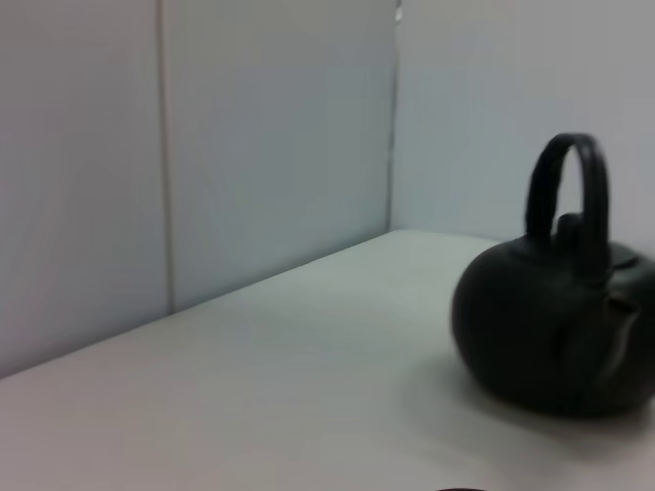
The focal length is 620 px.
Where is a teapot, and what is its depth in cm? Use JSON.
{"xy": [558, 331], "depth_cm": 32.2}
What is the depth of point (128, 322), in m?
0.497
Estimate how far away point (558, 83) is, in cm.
71.7
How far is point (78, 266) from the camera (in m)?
0.451
